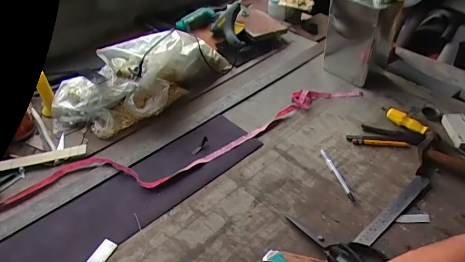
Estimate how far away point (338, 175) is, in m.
0.719
